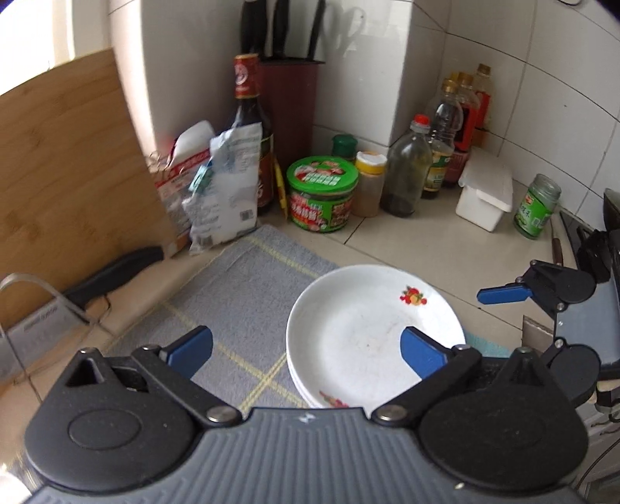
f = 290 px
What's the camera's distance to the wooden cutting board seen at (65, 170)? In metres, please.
0.200 meters
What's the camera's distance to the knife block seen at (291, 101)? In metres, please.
0.386 meters
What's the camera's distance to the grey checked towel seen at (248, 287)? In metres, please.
0.350 meters
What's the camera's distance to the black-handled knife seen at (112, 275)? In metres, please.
0.250 meters
